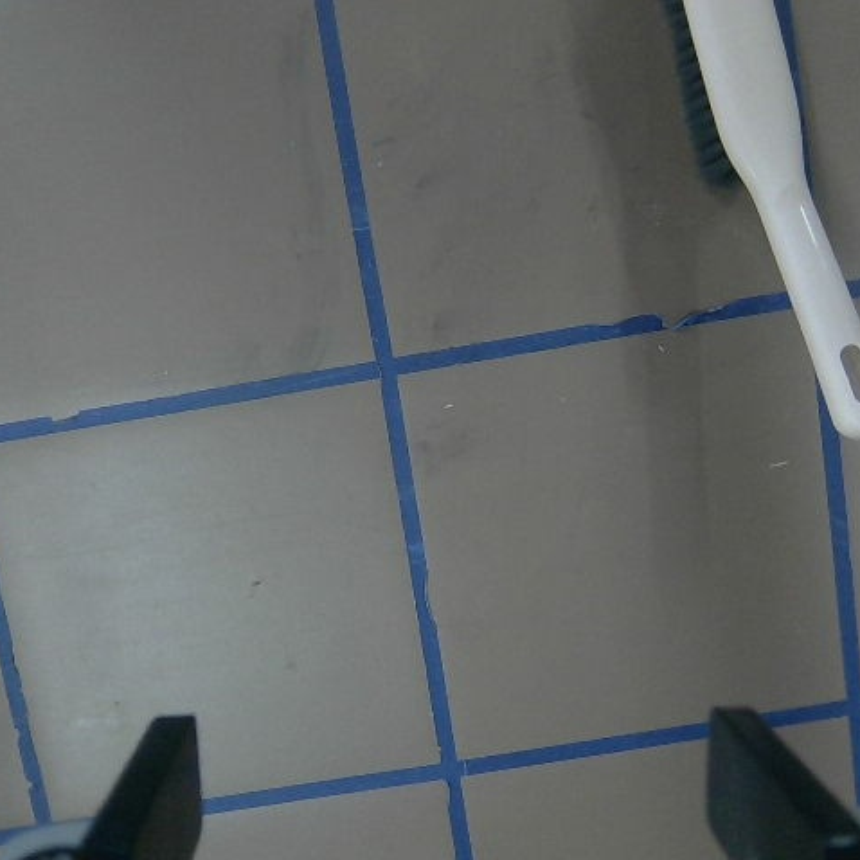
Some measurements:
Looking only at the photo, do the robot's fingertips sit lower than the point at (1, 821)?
no
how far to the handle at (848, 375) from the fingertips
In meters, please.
0.302m
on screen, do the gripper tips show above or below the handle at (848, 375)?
below
